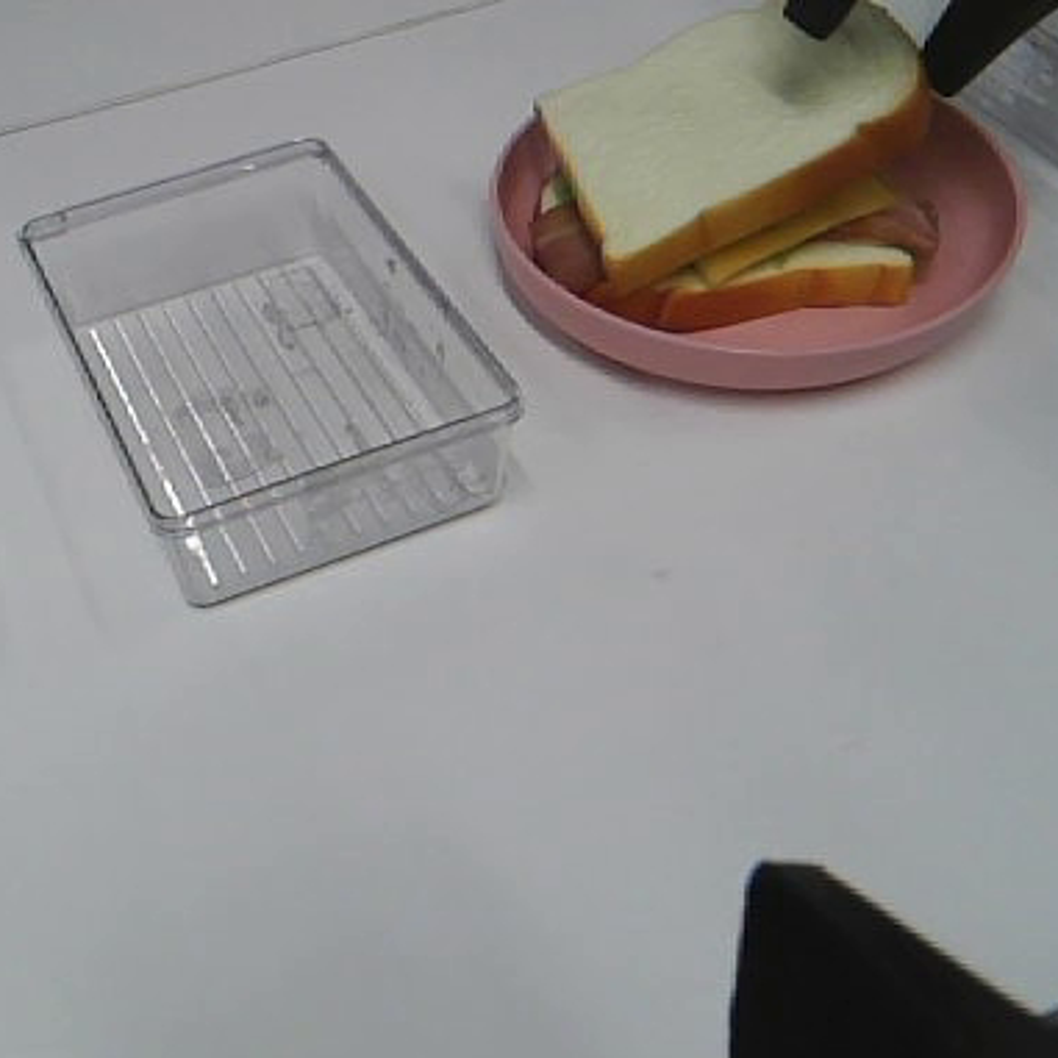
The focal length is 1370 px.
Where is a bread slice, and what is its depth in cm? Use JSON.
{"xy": [823, 270], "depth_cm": 53.6}
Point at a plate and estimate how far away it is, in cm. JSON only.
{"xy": [803, 348], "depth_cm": 53.2}
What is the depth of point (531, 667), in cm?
44.9
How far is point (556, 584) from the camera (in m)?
0.47
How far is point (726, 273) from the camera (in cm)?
53.1
